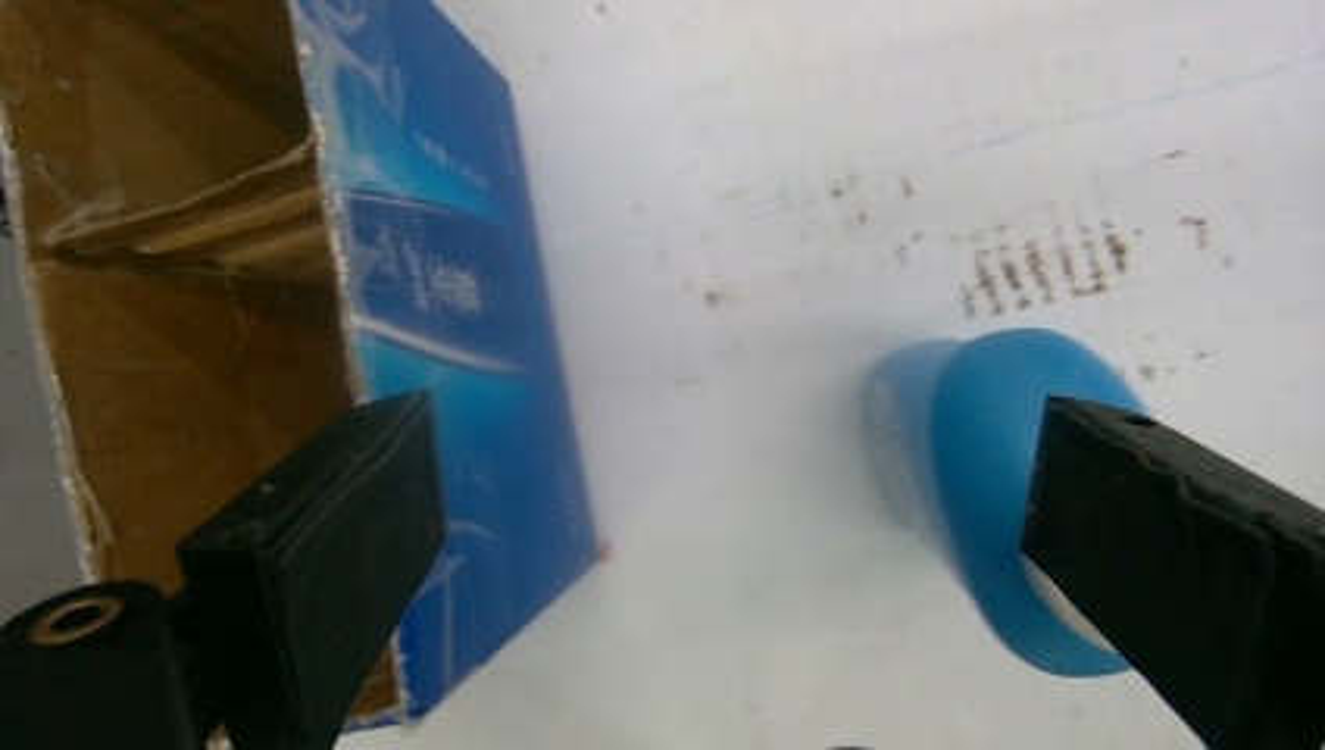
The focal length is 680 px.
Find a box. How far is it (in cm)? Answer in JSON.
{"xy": [264, 179], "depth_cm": 19.1}
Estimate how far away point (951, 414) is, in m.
0.166
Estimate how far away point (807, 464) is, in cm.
32.1
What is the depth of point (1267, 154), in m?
0.288
